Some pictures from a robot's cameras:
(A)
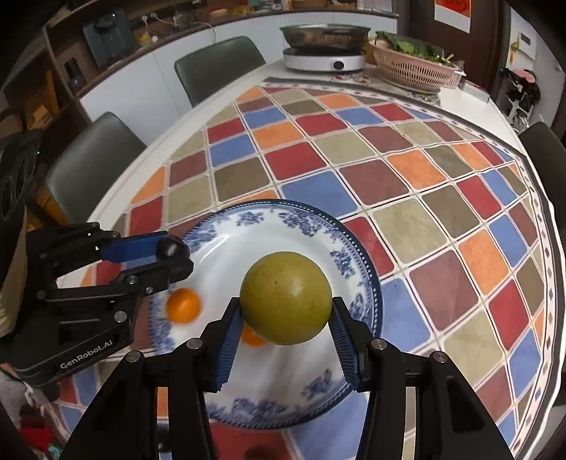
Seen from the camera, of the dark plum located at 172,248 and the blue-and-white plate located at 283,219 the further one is the blue-and-white plate.
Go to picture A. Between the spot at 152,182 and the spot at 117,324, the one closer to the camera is the spot at 117,324.
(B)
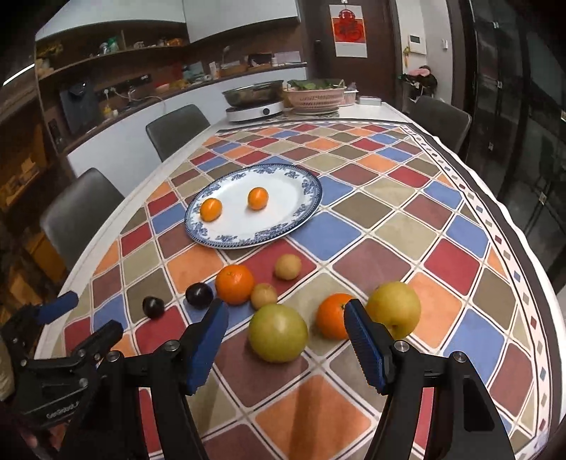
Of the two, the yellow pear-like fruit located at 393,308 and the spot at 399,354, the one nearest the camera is the spot at 399,354.
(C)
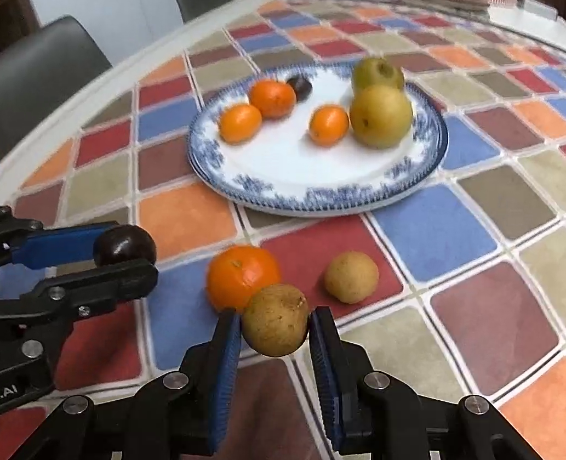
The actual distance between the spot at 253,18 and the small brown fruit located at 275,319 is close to 59.4 centimeters.
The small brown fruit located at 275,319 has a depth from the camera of 11.2 centimeters.
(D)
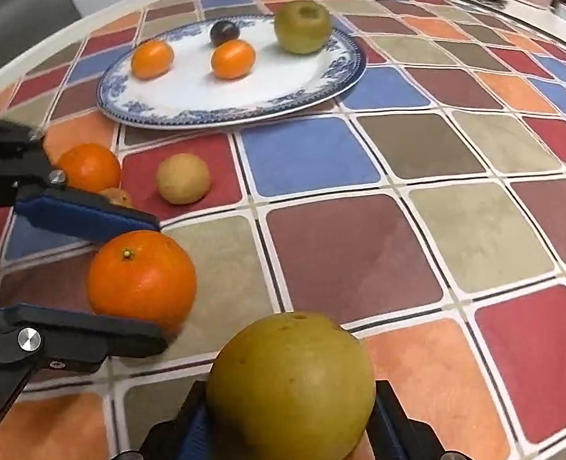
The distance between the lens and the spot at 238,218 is 18.3 centimeters.
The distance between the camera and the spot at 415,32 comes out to 36.3 centimeters.
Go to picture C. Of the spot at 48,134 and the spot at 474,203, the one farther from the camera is the spot at 48,134.
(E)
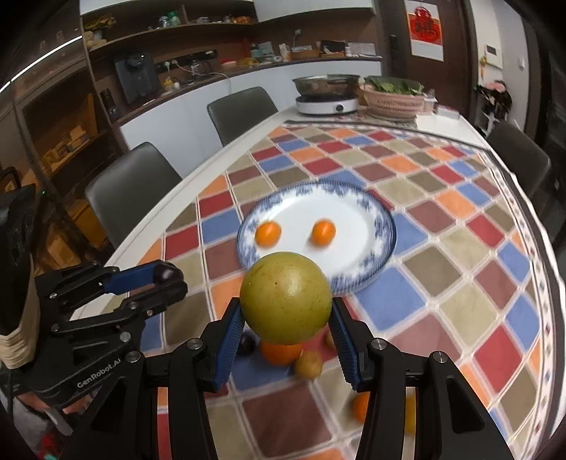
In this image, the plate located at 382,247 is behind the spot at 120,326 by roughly 15.9 centimeters.
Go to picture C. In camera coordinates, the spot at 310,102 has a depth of 30.2 centimeters.
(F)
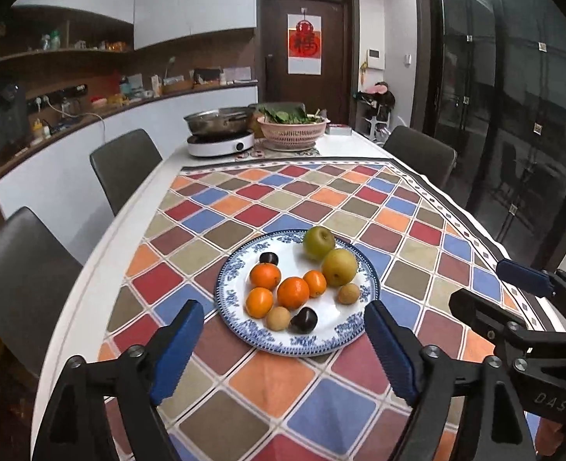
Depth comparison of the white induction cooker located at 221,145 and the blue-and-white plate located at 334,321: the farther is the white induction cooker.
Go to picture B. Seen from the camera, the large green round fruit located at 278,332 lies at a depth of 14.8 centimeters.
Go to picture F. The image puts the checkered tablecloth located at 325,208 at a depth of 48.0 centimeters.
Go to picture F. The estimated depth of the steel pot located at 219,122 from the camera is 69.1 centimeters.
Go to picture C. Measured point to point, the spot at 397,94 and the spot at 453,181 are 7.6 centimeters apart.
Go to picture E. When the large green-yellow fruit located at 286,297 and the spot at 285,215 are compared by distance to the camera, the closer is the large green-yellow fruit located at 286,297.
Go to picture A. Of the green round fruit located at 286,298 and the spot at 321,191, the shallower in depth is the green round fruit located at 286,298.
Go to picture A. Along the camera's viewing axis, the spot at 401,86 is 38.0 centimeters out.
